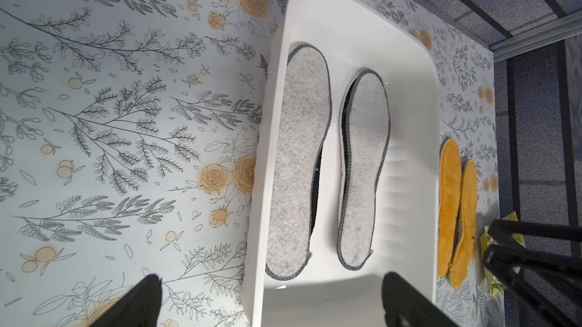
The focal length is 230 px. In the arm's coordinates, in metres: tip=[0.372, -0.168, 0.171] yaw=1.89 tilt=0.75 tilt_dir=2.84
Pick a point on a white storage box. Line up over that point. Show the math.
White storage box: at (316, 315)
Spot straight below the gripper: (196, 225)
Offset right in the picture ≈ 0.140 m
Offset up in the picture ≈ -0.108 m
Picture right, in the arm's axes = (cos(yaw), sin(yaw)) = (cos(1.89), sin(1.89)) = (-0.314, 0.949)
Picture up, in the arm's axes = (-sin(yaw), cos(yaw)) = (-0.949, -0.314)
Move = offset right · picture right + offset up · picture up = 0.140 · (-0.314, 0.949) + (-0.108) · (-0.949, -0.314) = (0.059, 0.167) m
Goal = tip + move = (0.372, -0.168) + (0.059, 0.167) = (0.431, -0.001) m
Distance to move = √(0.059² + 0.167²) = 0.177 m
Lined up to begin with (within 0.02 m)? 0.177 ≥ 0.02, so no
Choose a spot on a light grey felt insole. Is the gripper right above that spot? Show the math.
Light grey felt insole: at (307, 104)
Spot straight below the gripper: (196, 225)
Offset right in the picture ≈ 0.119 m
Offset up in the picture ≈ 0.127 m
Picture right, in the arm's axes = (cos(yaw), sin(yaw)) = (cos(1.89), sin(1.89)) = (-0.314, 0.949)
Picture up, in the arm's axes = (-sin(yaw), cos(yaw)) = (-0.949, -0.314)
Move = offset right · picture right + offset up · picture up = 0.119 · (-0.314, 0.949) + 0.127 · (-0.949, -0.314) = (-0.158, 0.073) m
Goal = tip + move = (0.372, -0.168) + (-0.158, 0.073) = (0.214, -0.095) m
Distance to move = √((-0.158)² + 0.073²) = 0.174 m
Lined up (within 0.02 m)? 0.174 ≥ 0.02, so no
